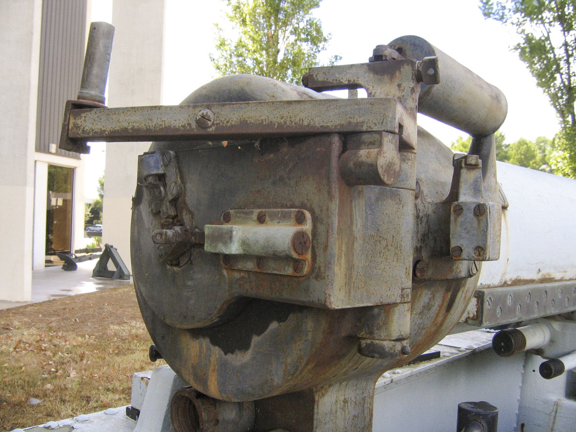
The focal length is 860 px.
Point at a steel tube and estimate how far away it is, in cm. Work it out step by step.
Location: (455, 91)
Opposite edges: (394, 39), (497, 128)
Span in pixels = √((497 − 394)² + (128 − 39)²) = 136 px
Physical span ≈ 20.5 cm
Depth = focal length × physical span / span in pixels = 860 × 20.5 / 136 = 129.6 cm
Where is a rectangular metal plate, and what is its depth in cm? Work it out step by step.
Location: (240, 120)
Opposite edges: (71, 126), (411, 117)
Span in pixels = √((411 − 71)² + (126 − 117)²) = 340 px
Physical span ≈ 47.3 cm
Depth = focal length × physical span / span in pixels = 860 × 47.3 / 340 = 119.6 cm
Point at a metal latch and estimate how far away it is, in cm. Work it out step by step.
Location: (262, 240)
Opposite edges: (205, 236), (311, 244)
Span in pixels = √((311 − 205)² + (244 − 236)²) = 106 px
Physical span ≈ 14.8 cm
Depth = focal length × physical span / span in pixels = 860 × 14.8 / 106 = 120.1 cm
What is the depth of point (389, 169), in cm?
118.6
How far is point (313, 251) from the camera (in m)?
1.19
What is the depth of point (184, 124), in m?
1.21
